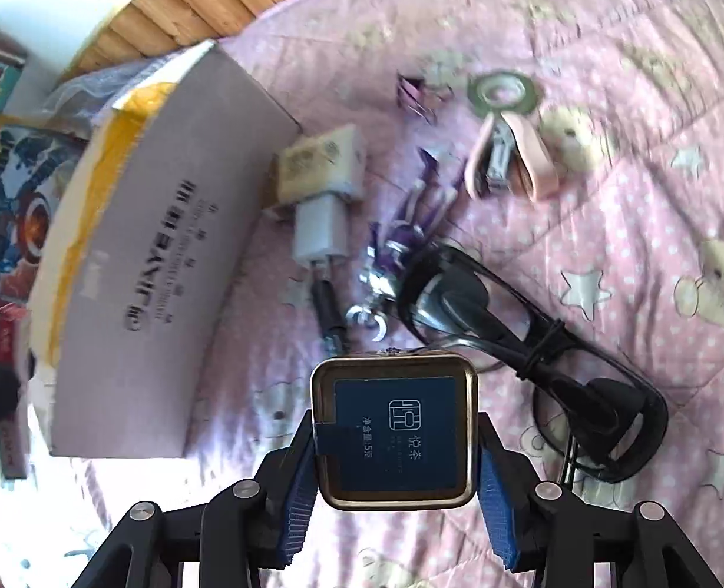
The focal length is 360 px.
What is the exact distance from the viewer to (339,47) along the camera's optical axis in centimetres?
32.9

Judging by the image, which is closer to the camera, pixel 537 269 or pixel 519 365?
pixel 519 365

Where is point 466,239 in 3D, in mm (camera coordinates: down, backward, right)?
(-32, -198, 58)

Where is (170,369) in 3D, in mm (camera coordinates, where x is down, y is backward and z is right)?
(53, -238, -143)

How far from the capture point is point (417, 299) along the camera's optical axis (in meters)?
0.183

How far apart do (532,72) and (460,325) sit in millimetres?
203

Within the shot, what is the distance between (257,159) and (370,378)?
9.13 inches

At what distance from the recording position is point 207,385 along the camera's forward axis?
0.259 meters

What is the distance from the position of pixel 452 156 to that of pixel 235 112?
0.161 m

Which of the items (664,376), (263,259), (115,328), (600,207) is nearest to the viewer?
(664,376)

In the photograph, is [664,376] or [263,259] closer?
[664,376]

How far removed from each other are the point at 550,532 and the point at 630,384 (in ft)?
0.386

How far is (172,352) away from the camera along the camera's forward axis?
238 mm

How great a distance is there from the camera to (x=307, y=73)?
0.334 metres

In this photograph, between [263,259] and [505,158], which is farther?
[263,259]

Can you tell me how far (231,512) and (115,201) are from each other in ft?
0.640

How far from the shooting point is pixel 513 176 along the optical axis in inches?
7.50

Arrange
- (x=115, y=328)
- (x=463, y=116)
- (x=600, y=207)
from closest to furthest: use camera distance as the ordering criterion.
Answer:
(x=600, y=207) → (x=115, y=328) → (x=463, y=116)

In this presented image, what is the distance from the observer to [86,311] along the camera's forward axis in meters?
0.175

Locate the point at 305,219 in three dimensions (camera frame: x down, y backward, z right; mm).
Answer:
(-49, -235, -37)

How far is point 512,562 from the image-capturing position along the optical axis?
58 mm

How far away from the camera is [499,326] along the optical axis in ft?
0.512

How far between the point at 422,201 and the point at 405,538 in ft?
0.644
